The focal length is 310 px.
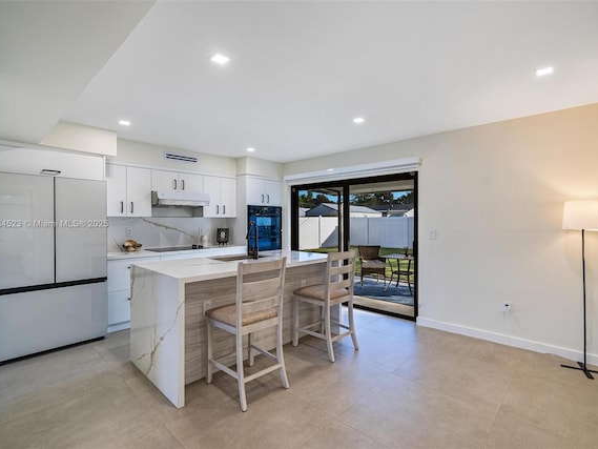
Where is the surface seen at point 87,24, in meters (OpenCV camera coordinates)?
(-1.00, -0.95, 1.52)

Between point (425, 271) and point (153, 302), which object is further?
point (425, 271)

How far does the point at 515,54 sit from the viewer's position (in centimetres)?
201

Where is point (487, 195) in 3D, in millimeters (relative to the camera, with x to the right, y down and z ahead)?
(2138, -333, 3446)

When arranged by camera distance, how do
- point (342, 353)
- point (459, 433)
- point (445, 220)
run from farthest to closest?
point (445, 220), point (342, 353), point (459, 433)

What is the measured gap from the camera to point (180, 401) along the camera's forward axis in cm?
226

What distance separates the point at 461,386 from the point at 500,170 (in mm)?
2279

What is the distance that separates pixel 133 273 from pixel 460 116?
357 centimetres

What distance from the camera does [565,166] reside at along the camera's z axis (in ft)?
9.69

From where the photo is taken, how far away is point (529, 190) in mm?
3162

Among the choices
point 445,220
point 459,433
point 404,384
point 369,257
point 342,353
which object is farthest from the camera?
point 369,257

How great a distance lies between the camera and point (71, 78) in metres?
2.07

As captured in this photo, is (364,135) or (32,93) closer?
(32,93)

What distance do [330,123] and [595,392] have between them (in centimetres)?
336

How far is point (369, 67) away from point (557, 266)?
2697mm

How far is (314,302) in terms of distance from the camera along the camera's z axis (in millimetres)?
3088

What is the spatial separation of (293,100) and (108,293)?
3111 millimetres

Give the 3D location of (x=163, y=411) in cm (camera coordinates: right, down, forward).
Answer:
(-94, 131, 221)

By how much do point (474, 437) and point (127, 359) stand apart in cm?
298

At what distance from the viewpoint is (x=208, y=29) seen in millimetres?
1827

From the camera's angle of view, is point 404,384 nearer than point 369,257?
Yes

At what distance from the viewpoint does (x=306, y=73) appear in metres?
2.33

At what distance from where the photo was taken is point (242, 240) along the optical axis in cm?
540
